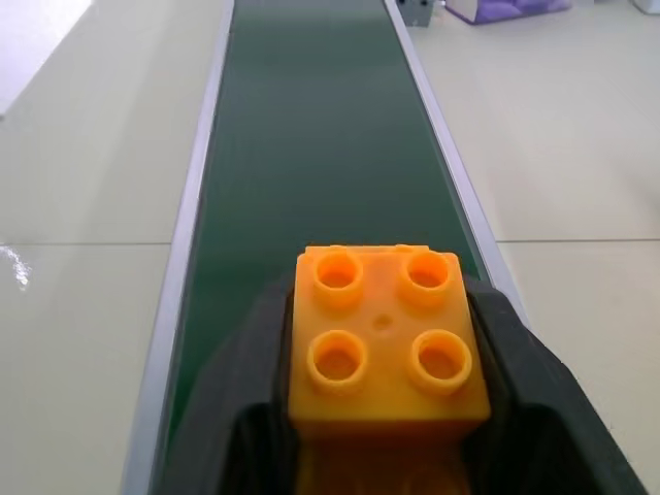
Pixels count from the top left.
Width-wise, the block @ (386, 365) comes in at 31 mm.
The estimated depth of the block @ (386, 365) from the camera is 66 mm.
